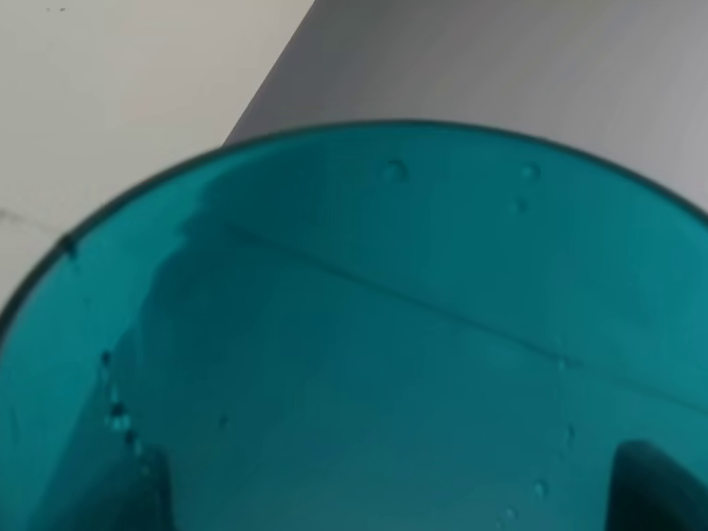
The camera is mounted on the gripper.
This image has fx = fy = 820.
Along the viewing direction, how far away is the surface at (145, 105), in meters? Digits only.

0.35

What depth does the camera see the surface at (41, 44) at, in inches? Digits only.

11

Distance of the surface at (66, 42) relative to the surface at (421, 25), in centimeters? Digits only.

39

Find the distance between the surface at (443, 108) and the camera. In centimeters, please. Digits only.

60

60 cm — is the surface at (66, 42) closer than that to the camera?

yep

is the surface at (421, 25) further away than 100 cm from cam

nope

